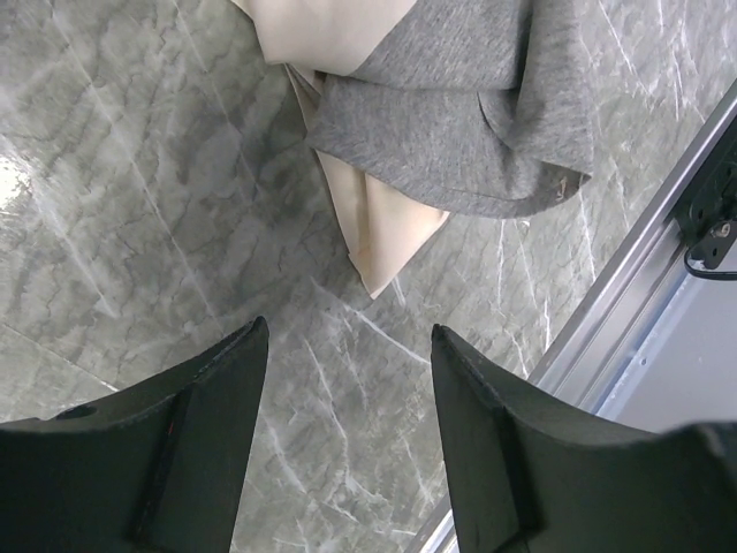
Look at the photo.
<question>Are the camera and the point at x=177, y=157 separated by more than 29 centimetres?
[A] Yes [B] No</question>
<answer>[B]</answer>
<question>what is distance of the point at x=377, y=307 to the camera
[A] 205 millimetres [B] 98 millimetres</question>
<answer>[A]</answer>
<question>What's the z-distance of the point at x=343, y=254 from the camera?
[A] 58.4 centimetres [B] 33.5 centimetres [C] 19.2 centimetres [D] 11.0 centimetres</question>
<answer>[C]</answer>
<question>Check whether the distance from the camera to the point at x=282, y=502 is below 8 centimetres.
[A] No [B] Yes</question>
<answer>[A]</answer>
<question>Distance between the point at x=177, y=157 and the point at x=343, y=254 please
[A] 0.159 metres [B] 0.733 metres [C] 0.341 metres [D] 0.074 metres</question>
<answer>[D]</answer>
